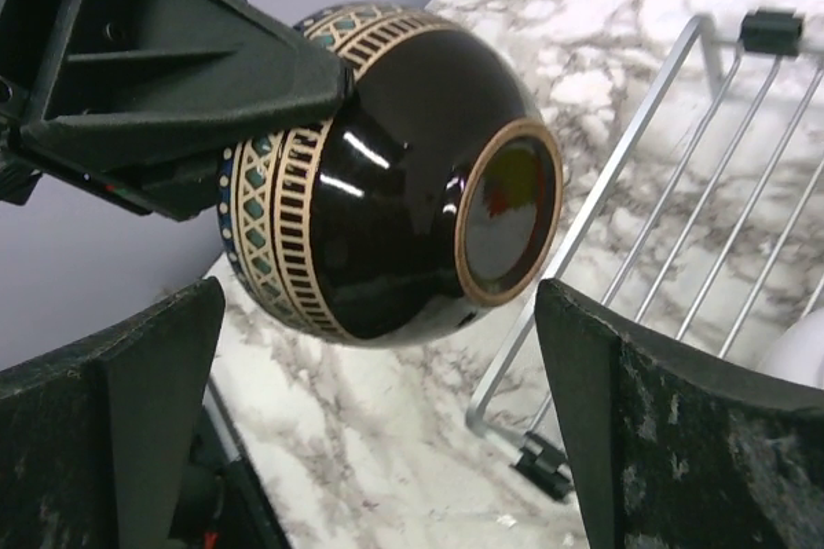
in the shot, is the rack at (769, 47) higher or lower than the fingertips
higher
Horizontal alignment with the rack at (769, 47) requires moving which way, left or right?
right
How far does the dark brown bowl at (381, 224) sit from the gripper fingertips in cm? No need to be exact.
3 cm
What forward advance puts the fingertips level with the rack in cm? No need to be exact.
21 cm
